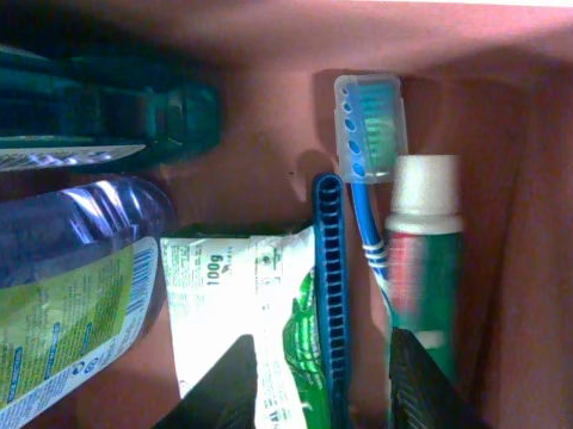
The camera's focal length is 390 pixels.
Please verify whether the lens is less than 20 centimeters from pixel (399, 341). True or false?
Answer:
True.
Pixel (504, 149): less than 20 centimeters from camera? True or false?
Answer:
True.
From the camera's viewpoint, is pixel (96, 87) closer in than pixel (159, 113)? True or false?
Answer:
True.
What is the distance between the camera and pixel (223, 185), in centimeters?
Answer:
16.4 centimeters.
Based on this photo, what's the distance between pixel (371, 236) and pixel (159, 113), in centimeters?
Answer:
8.1 centimeters.
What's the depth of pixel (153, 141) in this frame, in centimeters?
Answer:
12.2 centimeters.
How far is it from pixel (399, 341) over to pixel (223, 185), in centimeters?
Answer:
10.2 centimeters.
